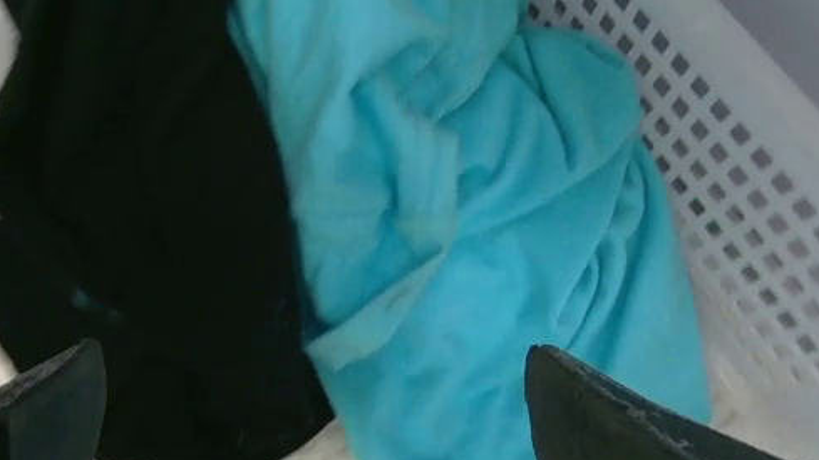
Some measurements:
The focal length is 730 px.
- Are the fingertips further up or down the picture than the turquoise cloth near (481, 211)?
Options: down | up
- down
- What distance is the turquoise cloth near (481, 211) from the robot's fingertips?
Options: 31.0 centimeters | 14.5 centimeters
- 14.5 centimeters
